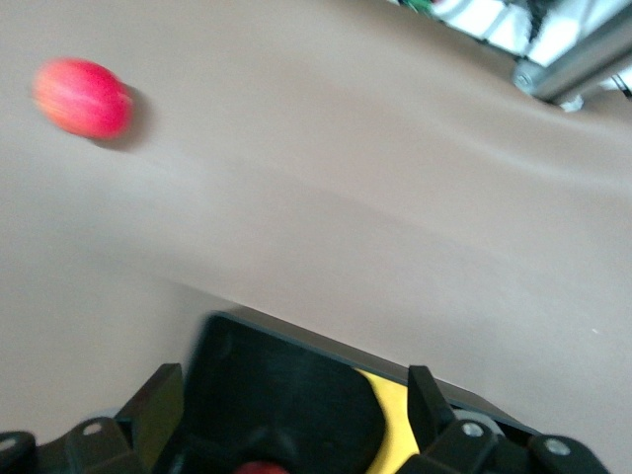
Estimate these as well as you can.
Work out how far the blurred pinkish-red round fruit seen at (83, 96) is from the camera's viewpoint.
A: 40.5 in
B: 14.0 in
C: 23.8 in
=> B
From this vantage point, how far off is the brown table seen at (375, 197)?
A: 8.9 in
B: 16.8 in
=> B
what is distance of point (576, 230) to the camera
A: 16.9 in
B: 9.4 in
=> A
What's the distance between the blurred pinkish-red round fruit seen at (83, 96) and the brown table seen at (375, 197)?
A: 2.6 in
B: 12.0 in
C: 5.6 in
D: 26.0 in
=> B
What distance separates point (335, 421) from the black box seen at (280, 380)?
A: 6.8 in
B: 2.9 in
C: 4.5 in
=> B
